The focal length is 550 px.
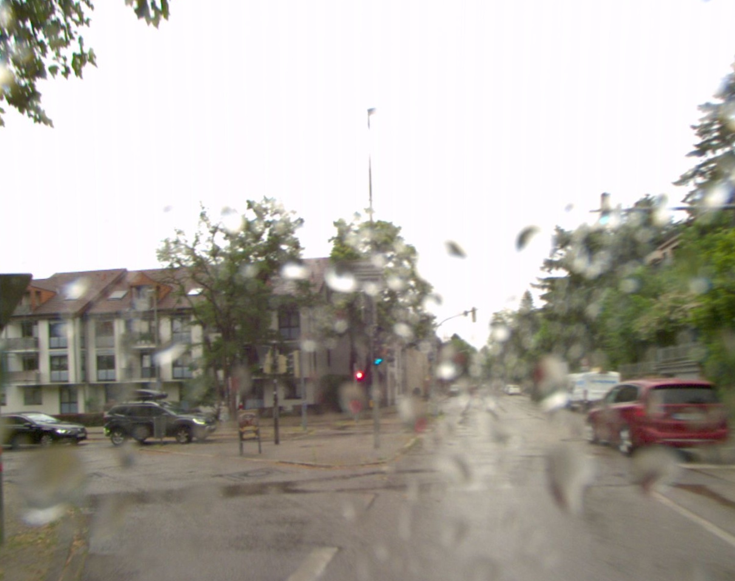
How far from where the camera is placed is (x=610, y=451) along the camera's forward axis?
1274 centimetres

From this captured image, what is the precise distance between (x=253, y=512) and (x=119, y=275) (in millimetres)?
46630

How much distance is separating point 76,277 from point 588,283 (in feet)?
155

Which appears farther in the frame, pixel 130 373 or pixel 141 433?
pixel 130 373

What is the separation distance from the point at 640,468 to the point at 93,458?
16.0m

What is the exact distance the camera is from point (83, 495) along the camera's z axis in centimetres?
1043

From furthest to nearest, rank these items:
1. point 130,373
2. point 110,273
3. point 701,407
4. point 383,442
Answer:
point 110,273
point 130,373
point 383,442
point 701,407

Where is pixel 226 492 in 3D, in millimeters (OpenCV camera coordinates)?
(-2656, 3742, 9766)

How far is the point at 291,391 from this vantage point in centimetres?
4266

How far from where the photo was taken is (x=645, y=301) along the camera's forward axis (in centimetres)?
3526

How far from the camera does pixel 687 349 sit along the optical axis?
105ft

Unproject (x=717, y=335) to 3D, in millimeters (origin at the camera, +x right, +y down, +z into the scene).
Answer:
(15520, 2093, 24756)

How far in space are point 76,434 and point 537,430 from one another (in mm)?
18168

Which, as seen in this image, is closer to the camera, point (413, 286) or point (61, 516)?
point (61, 516)

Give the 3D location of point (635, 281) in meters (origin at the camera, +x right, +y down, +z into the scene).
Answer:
(18.34, -0.40, 38.82)

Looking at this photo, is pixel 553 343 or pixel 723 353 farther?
pixel 553 343

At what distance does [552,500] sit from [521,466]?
10.6 ft

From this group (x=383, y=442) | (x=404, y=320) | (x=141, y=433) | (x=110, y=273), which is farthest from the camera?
(x=110, y=273)

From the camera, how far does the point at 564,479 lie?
9.20m

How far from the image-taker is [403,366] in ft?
207

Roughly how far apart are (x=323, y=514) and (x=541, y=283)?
5834 cm

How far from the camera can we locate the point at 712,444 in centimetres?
964

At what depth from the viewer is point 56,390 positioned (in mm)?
44615
